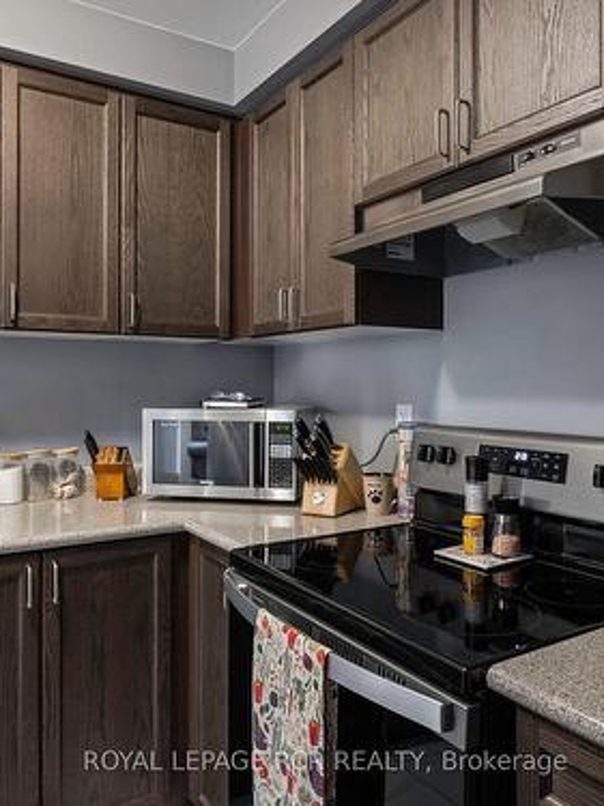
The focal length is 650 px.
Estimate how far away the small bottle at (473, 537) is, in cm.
141.9
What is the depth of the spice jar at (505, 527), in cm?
140.7
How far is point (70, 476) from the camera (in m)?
2.172
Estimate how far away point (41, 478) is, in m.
2.139
